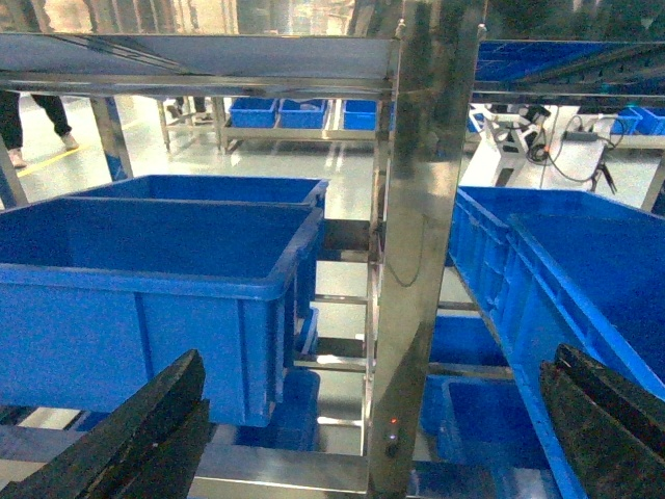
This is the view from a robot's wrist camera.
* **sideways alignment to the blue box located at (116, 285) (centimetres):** left by 21
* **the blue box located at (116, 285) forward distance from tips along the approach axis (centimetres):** 24
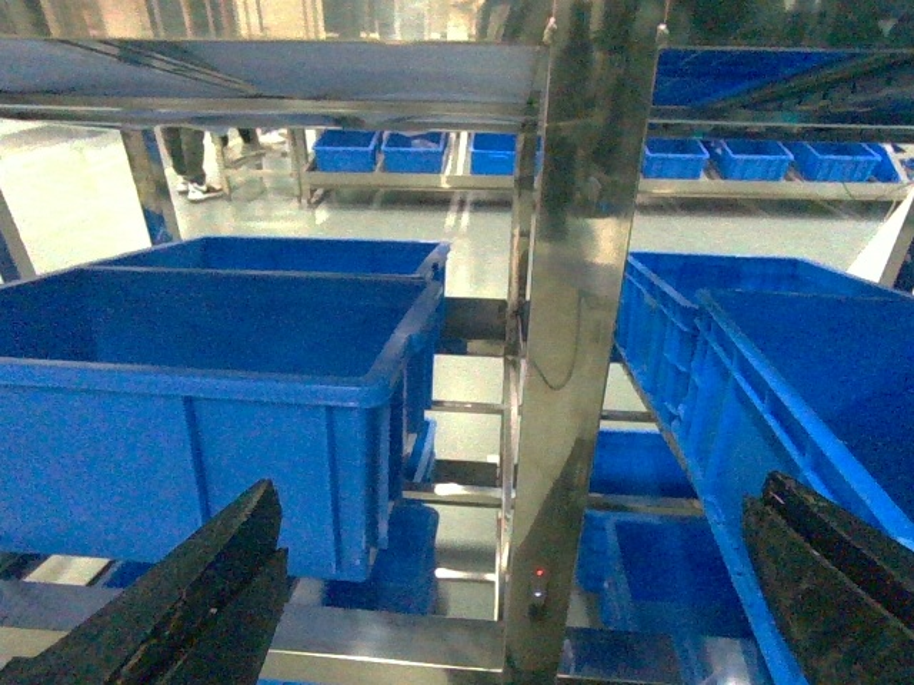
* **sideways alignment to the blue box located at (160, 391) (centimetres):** left by 21
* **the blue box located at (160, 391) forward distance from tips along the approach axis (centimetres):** 24
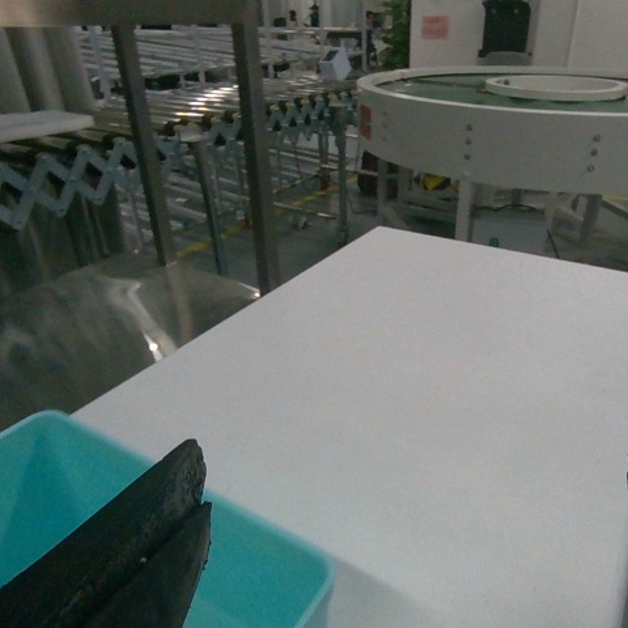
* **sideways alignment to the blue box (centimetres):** left by 23
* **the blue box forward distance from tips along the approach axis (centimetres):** 16
